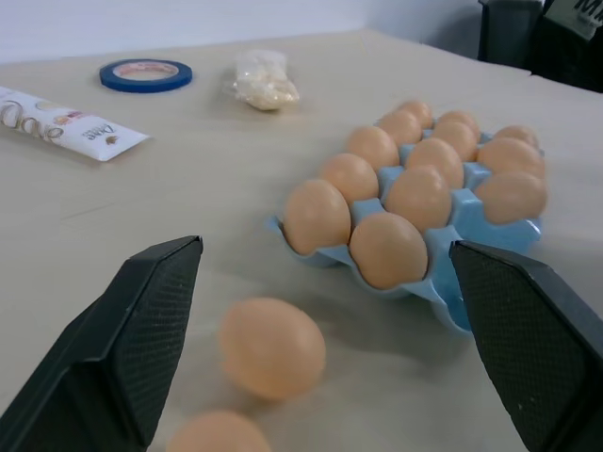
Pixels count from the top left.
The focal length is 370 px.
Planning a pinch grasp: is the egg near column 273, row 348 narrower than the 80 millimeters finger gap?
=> yes
